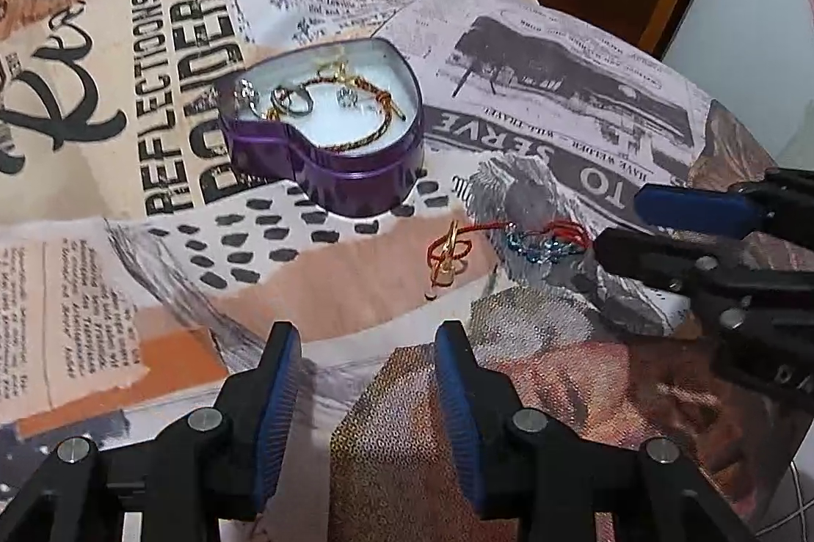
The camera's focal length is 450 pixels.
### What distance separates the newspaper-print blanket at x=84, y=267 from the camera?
I'd estimate 15.1 centimeters.

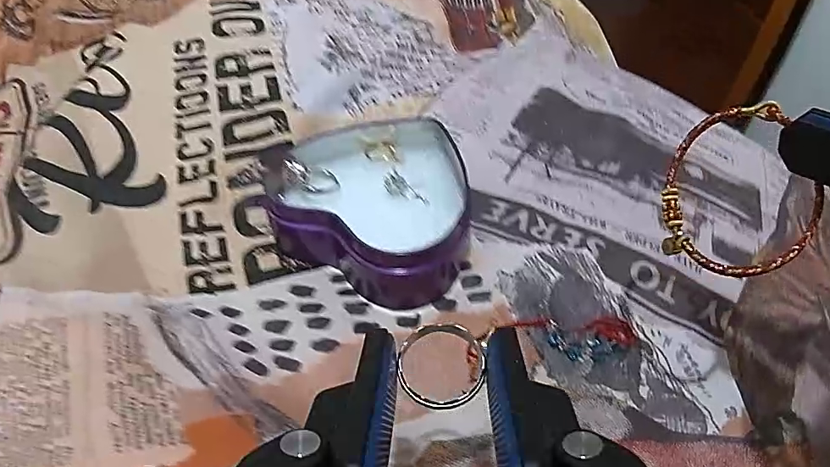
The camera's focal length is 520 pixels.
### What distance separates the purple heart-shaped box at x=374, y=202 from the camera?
I'd estimate 24.6 centimeters.

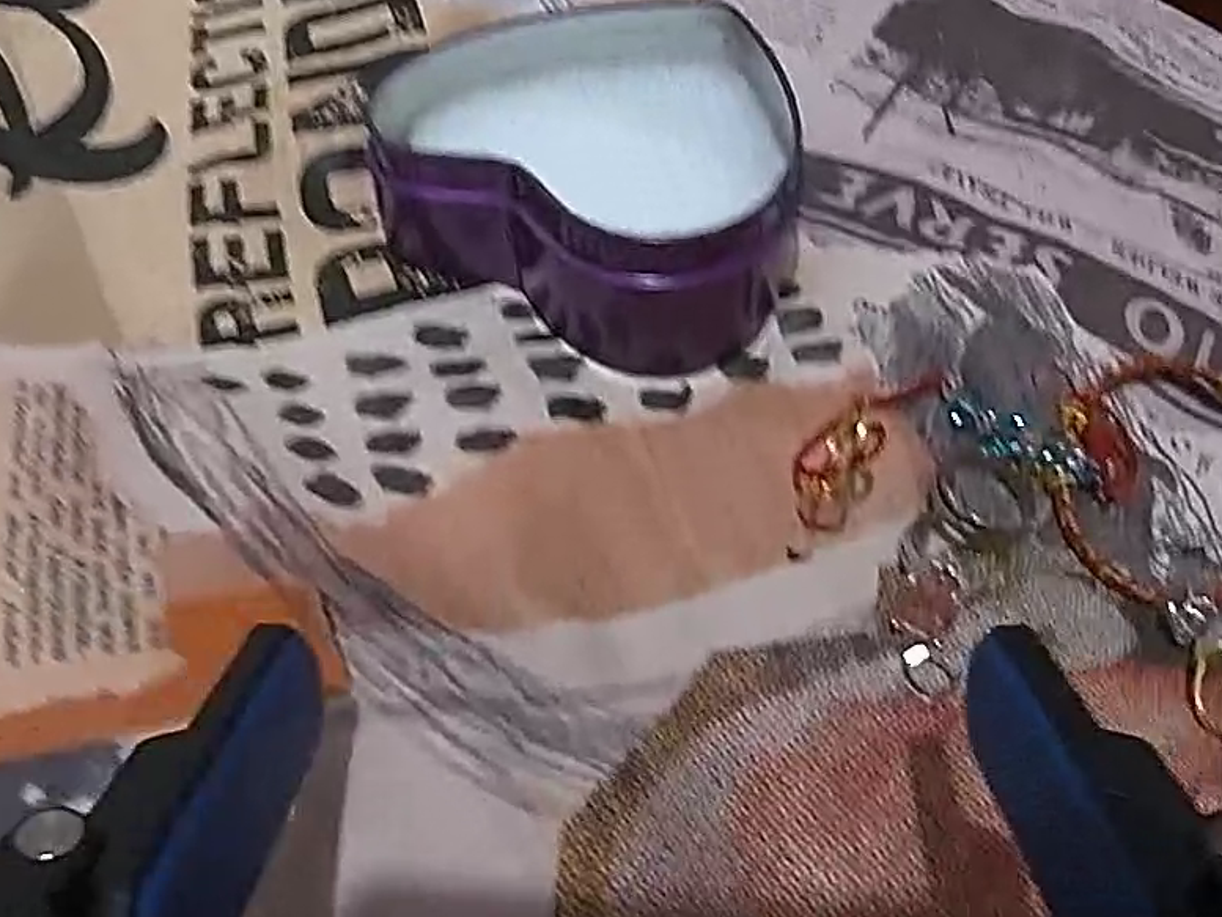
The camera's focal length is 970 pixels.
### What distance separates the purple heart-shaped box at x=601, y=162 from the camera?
I'd estimate 21.3 centimeters.

